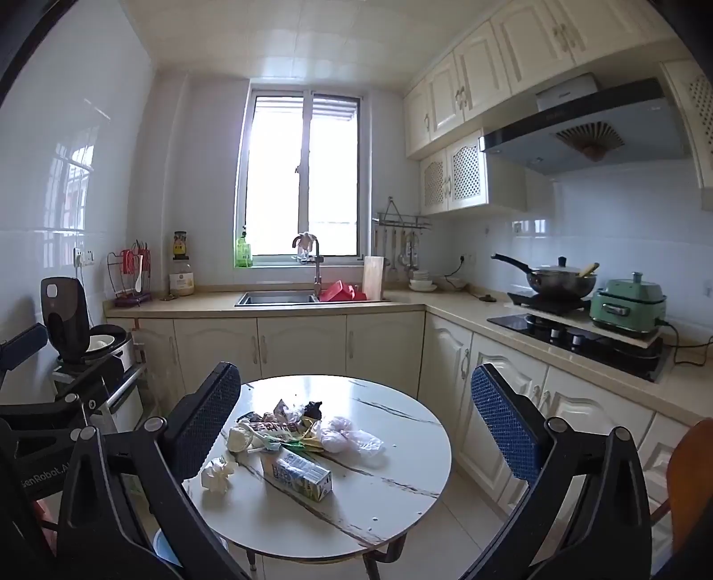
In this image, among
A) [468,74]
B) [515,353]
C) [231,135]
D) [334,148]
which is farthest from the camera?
[334,148]

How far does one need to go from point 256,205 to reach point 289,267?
0.496 meters

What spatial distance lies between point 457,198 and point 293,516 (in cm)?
167.8

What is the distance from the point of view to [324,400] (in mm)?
622

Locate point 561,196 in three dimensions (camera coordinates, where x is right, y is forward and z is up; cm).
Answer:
(107.7, 107.9, 48.2)

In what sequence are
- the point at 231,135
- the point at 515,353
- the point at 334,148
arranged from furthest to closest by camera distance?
1. the point at 334,148
2. the point at 231,135
3. the point at 515,353

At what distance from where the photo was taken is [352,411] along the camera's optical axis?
0.583 m

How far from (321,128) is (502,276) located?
5.437 feet

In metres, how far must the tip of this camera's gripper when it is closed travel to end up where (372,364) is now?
1.287

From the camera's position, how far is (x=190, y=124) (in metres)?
1.421

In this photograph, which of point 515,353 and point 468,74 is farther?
point 468,74

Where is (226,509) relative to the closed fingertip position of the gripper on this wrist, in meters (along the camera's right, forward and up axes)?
(-0.182, 0.143, -0.279)

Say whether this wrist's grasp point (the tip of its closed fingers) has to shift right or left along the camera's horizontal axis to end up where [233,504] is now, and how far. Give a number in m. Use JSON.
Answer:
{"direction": "left", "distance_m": 0.175}

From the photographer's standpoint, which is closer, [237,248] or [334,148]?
[237,248]

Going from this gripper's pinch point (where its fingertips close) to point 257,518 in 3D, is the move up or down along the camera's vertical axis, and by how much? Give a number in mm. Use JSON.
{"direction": "down", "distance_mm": 281}

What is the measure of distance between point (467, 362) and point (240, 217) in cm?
156.0

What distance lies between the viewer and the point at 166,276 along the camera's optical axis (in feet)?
4.598

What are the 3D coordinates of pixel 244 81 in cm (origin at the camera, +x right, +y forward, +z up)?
(-79.1, 149.6, 151.6)

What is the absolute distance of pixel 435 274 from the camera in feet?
6.680

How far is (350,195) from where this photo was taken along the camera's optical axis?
193.6 centimetres

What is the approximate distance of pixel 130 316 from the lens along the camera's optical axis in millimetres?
1000

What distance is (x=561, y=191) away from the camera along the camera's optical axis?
1071 mm

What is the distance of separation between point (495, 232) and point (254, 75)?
2045 millimetres

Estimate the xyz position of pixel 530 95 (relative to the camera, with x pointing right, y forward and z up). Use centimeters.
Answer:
(73.9, 76.2, 80.7)

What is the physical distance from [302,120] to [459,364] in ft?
6.198

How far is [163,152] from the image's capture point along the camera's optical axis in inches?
49.56

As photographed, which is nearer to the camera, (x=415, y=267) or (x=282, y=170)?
(x=282, y=170)
